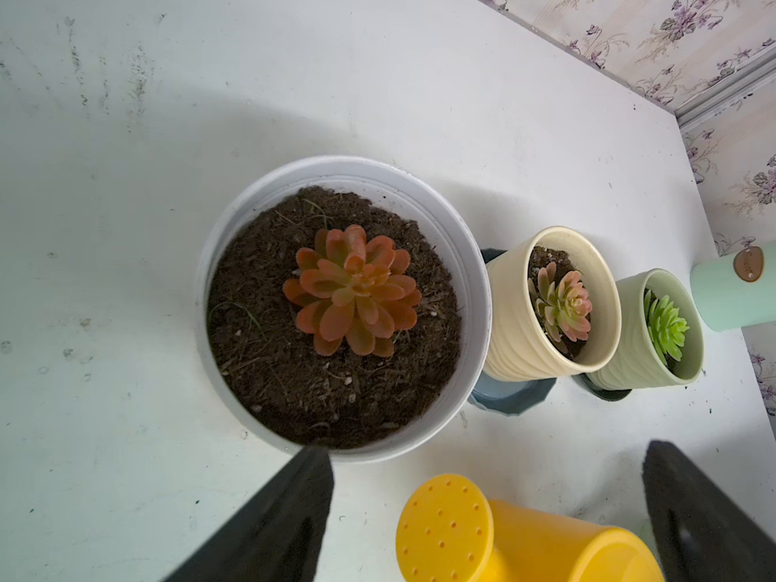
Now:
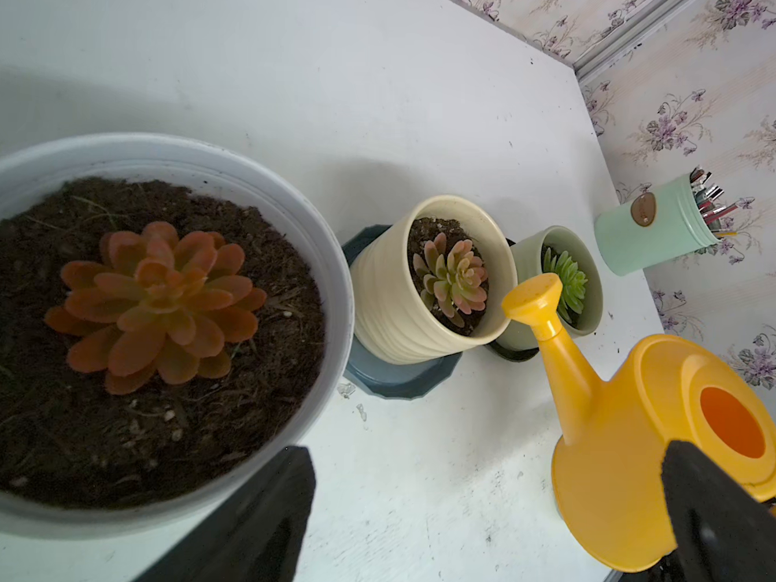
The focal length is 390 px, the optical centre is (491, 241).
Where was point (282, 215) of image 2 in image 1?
[437, 230]
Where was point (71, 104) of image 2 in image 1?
[280, 129]
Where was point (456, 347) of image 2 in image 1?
[560, 371]
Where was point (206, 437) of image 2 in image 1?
[373, 404]
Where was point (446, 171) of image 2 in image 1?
[550, 206]
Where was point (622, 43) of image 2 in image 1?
[730, 92]
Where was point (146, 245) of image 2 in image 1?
[348, 242]
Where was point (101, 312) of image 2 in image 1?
[318, 289]
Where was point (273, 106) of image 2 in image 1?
[414, 138]
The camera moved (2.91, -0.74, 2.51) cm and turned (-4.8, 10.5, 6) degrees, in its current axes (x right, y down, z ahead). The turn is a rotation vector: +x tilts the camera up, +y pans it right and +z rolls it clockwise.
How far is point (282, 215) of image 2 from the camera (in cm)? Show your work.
Match in image 1: (437, 230)
Lens distortion: small
With the camera's turn undone = (437, 230) rotated by (4.8, -10.5, -6) degrees = (358, 206)
Shift in x = 358 − 282 = 76 px
Pixels from centre = 358 − 491 = -133 px
Depth = (focal length × move right − pixels from centre × move ahead) / shift = (390 × 2.91 − (-133) × 2.51) / 76 = (1134.9 − (-333.83)) / 76 = 1468.73 / 76 = 19.3 cm
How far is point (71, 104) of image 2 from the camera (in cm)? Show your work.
Match in image 1: (280, 129)
Lens distortion: small, but non-square pixels can throw off triangulation
Depth ≈ 23.3 cm
